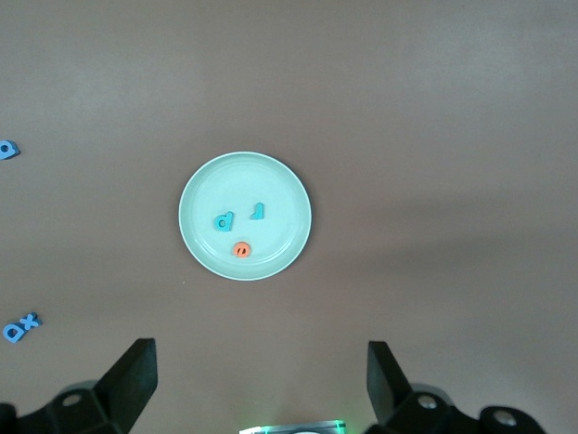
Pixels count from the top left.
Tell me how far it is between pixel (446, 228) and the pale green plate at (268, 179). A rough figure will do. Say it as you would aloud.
Thirty centimetres.

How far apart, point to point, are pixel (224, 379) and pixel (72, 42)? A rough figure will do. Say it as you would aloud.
Fifty-eight centimetres.

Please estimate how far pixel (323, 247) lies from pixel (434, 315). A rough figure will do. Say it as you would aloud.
Twenty-three centimetres.

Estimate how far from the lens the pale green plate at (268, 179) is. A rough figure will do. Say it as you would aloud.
Fifty-five centimetres.

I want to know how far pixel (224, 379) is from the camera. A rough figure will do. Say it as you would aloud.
Sixty-three centimetres.

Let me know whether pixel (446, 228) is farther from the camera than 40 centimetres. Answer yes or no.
Yes.

